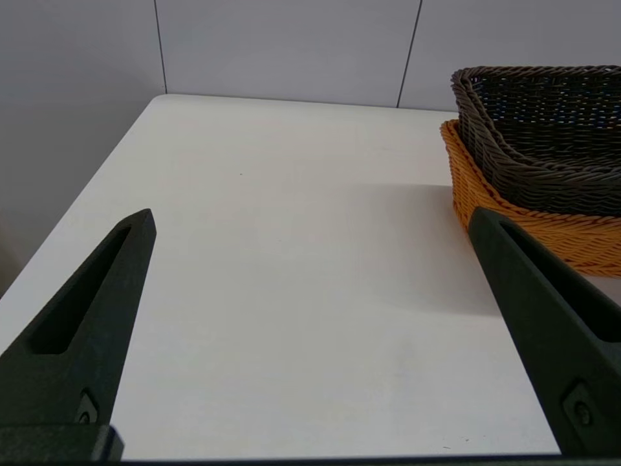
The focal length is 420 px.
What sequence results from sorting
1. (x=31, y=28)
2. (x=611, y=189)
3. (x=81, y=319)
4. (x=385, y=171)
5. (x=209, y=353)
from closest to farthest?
(x=81, y=319) < (x=209, y=353) < (x=611, y=189) < (x=385, y=171) < (x=31, y=28)

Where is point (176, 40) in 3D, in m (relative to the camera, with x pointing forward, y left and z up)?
(0.652, 0.213, 0.306)

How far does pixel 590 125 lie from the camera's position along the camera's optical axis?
51.0 cm

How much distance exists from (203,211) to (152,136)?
0.192 meters

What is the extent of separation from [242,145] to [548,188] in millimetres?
377

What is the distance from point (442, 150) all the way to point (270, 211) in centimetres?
30.5

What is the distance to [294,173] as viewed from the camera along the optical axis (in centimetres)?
53.6

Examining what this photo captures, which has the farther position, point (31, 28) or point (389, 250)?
point (31, 28)

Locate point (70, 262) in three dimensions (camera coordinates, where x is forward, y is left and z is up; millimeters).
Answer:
(371, 221, -27)

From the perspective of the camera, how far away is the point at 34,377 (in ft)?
0.215

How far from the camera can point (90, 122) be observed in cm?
73.9

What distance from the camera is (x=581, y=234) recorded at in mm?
368

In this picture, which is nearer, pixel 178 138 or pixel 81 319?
pixel 81 319

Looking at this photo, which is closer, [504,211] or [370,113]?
[504,211]

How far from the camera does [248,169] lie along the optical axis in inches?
20.87

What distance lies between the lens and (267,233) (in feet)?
1.430

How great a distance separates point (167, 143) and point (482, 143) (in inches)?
15.56

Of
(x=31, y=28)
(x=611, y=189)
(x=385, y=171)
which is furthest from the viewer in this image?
(x=31, y=28)

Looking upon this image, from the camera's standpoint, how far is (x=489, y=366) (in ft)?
1.105

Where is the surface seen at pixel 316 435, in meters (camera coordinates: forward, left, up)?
(0.277, -0.004, -0.136)

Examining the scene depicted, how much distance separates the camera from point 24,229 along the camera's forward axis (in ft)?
2.973

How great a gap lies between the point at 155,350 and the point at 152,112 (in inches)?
17.29

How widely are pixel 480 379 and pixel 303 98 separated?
544 mm
